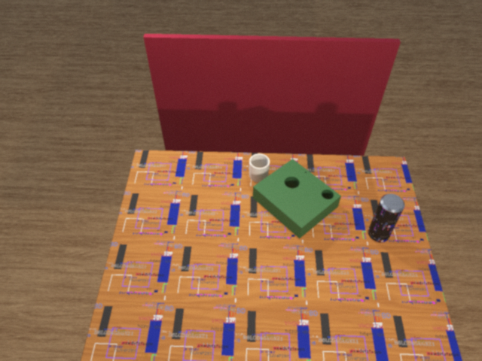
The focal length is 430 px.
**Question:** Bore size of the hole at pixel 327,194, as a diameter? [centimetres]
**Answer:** 3.1 cm.

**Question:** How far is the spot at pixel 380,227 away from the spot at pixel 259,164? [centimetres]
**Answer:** 36.4 cm.

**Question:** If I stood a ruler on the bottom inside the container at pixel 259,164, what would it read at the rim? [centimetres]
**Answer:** 5.2 cm.

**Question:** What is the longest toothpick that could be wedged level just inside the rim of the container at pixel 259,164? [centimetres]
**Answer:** 4.8 cm.

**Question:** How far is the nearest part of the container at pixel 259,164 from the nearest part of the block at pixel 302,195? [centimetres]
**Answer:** 1.9 cm.

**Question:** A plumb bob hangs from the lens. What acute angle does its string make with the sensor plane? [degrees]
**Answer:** 50°.

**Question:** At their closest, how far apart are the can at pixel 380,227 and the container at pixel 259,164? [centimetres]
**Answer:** 29.4 cm.

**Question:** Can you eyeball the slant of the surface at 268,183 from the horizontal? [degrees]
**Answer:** 0°.

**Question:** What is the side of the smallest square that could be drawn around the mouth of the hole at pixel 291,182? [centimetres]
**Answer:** 3.9 cm.

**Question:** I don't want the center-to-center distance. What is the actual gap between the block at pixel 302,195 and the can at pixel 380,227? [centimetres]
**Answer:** 9.4 cm.

